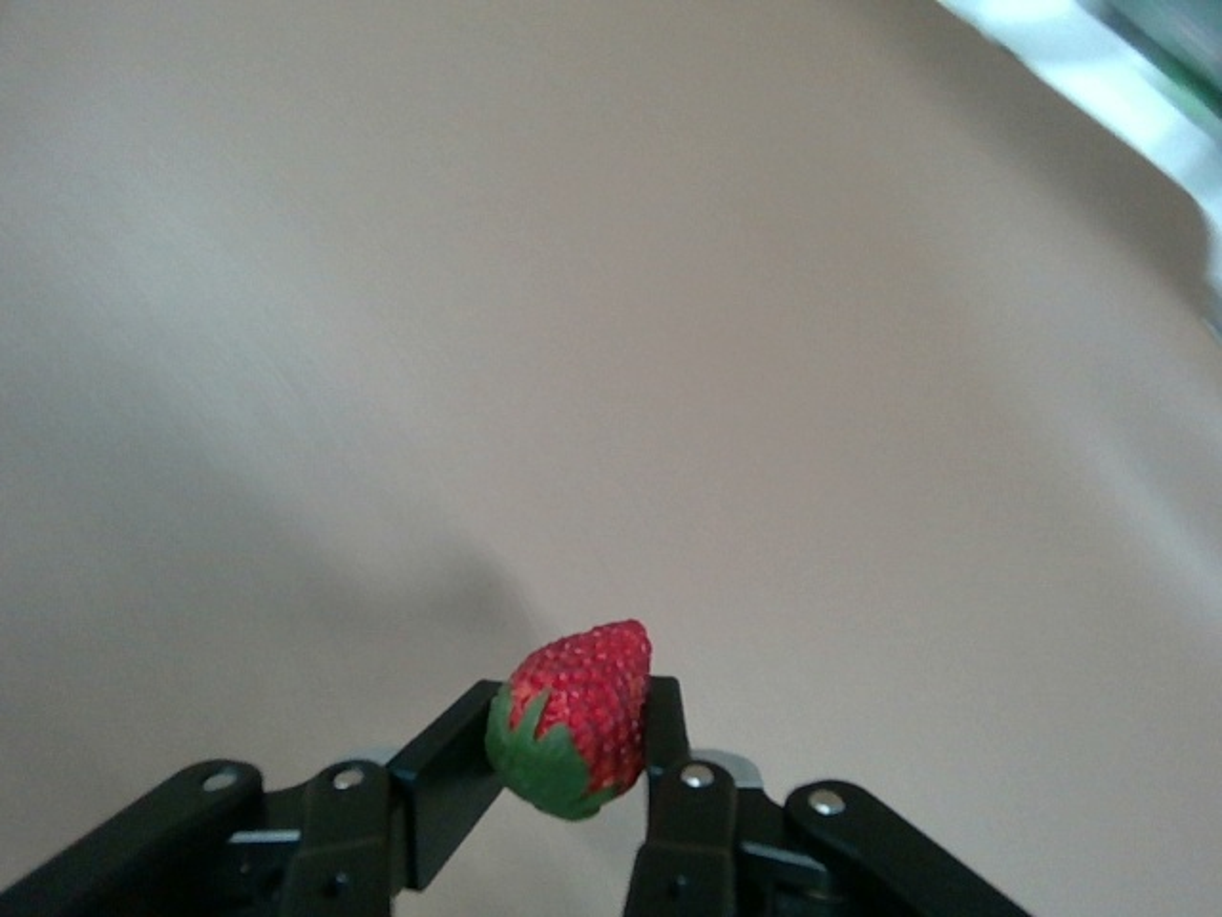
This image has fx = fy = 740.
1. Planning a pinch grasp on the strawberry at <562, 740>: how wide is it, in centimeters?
I'd estimate 2.7 centimeters.
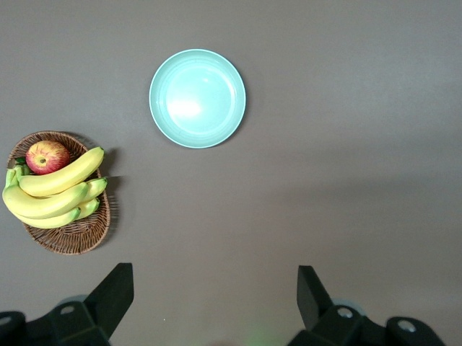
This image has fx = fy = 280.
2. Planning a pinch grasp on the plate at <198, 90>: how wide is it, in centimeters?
I'd estimate 19.8 centimeters.
